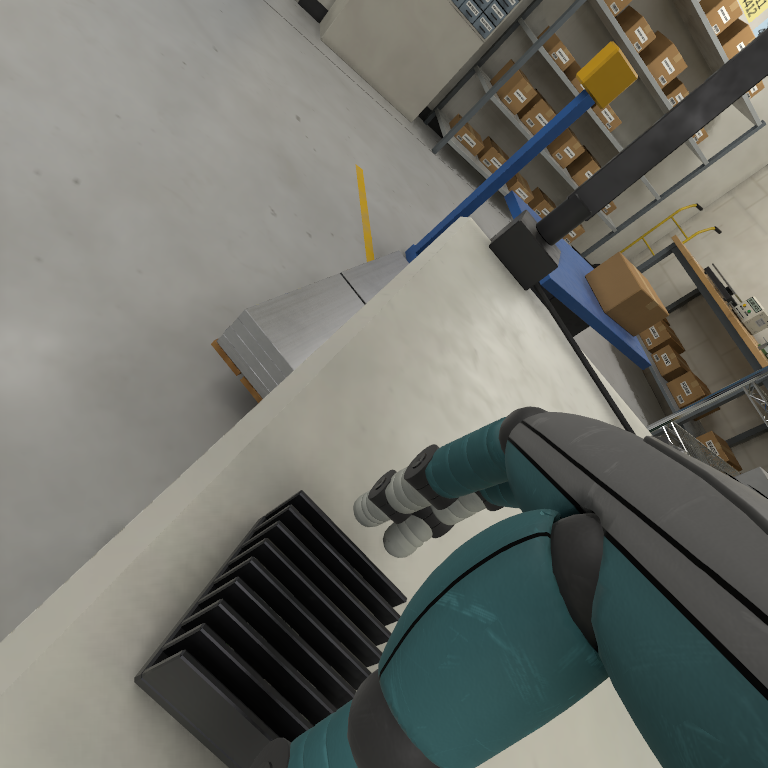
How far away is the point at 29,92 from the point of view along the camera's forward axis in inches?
56.92

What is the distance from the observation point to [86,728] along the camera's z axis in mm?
121

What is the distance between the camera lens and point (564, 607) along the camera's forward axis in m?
0.070

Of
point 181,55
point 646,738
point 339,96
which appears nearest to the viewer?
point 646,738

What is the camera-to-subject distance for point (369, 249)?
237.9 centimetres

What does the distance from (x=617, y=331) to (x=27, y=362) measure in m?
2.172

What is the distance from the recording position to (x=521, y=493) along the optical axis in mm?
98

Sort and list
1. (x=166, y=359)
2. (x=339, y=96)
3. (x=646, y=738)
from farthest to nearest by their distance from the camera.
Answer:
1. (x=339, y=96)
2. (x=166, y=359)
3. (x=646, y=738)

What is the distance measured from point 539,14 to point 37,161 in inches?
146.93

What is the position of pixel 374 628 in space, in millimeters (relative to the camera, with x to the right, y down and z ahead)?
(-3, 73, 162)

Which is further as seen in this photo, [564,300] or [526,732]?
[564,300]

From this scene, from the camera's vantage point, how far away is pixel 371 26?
3.487 metres

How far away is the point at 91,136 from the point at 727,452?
4143mm

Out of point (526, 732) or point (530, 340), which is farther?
point (530, 340)

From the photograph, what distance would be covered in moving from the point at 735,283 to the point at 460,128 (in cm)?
280.7

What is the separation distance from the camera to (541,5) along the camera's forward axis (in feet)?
12.298

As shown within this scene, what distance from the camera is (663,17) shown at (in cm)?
387.8

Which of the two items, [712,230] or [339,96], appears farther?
[712,230]

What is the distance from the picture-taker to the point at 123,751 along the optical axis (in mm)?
123

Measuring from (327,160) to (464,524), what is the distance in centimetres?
259.2

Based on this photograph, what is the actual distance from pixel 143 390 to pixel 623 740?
1.156 m

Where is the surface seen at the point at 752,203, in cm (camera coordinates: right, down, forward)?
(330.5, -161.9, 485.8)

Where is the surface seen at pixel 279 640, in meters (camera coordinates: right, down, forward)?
(-0.027, 0.067, 0.142)
